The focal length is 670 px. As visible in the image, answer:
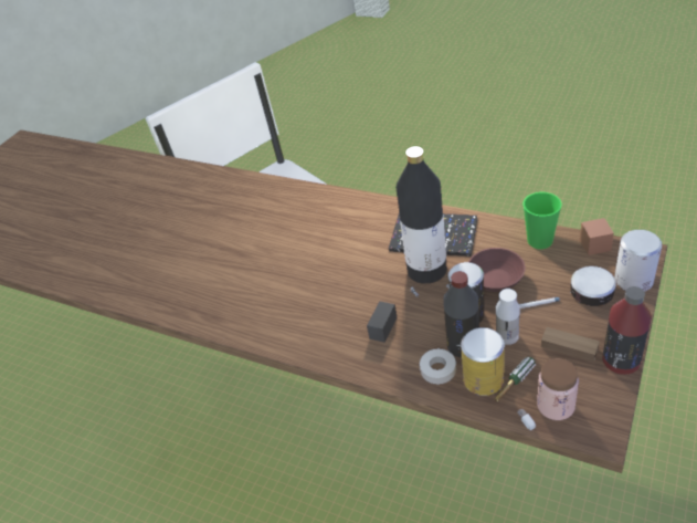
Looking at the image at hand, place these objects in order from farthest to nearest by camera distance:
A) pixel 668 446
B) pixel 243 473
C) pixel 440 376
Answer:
pixel 243 473 → pixel 668 446 → pixel 440 376

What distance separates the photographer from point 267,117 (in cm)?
235.0

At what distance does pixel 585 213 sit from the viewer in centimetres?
270.9

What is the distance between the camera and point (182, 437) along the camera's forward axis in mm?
2247

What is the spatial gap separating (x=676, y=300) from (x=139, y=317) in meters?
1.821

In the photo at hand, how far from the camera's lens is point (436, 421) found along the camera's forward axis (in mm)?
2131

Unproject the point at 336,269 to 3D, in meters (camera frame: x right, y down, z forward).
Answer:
(-0.027, 0.017, 1.502)

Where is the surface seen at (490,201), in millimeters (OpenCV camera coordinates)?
(613, -257, 2854)

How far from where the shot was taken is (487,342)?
115.3 centimetres

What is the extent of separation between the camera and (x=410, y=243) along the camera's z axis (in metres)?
1.359

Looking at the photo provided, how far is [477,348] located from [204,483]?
129.4 centimetres

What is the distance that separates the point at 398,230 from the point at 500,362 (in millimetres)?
489

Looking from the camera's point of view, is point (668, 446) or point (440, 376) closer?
point (440, 376)

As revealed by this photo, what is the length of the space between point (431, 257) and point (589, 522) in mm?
994

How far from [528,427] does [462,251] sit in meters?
0.453

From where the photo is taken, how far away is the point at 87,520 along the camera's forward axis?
6.845 feet

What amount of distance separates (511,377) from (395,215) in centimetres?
54.7

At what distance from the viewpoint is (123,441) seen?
2.273 m

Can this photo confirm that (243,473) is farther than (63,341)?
No

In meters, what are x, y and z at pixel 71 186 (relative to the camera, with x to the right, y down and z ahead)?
(-0.774, -0.210, 1.907)

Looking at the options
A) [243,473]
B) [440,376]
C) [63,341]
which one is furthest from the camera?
[63,341]

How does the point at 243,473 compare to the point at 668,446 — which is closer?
the point at 668,446

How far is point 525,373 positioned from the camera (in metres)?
1.207
